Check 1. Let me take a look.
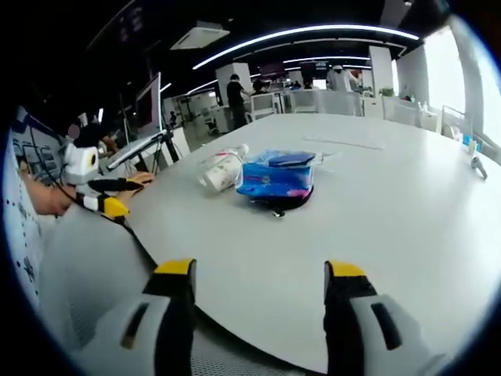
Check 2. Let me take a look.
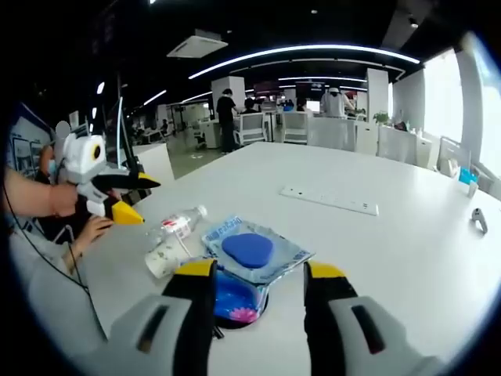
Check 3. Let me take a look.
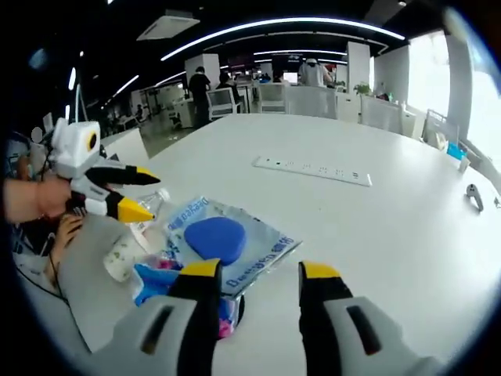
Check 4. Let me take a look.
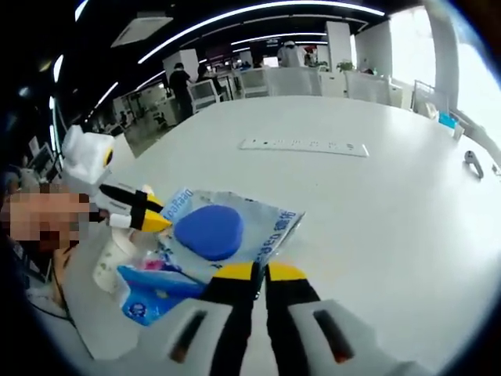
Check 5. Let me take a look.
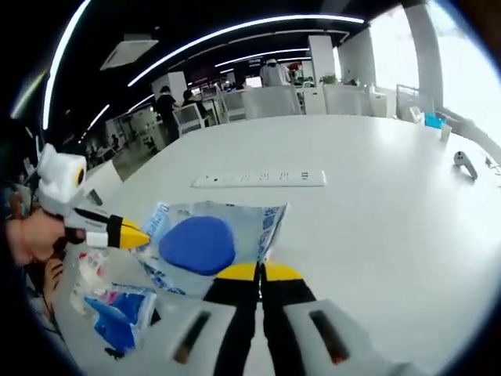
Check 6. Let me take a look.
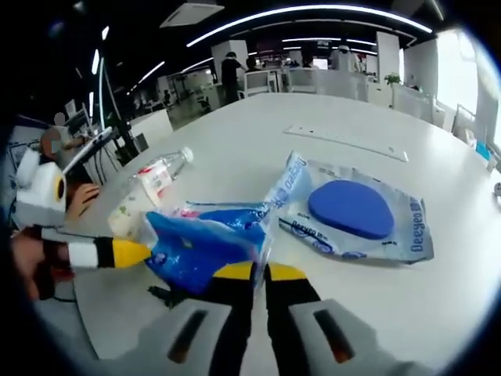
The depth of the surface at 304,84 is 198 cm.
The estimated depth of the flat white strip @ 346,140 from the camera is 32 cm.
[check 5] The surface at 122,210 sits 35 cm from the camera.
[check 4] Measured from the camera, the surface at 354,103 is 59 cm away.
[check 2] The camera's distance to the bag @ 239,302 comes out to 19 cm.
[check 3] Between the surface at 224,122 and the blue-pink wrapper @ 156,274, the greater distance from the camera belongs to the surface at 224,122.
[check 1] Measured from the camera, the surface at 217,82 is 509 cm away.
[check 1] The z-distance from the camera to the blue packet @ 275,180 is 31 cm.
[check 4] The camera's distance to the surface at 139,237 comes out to 22 cm.
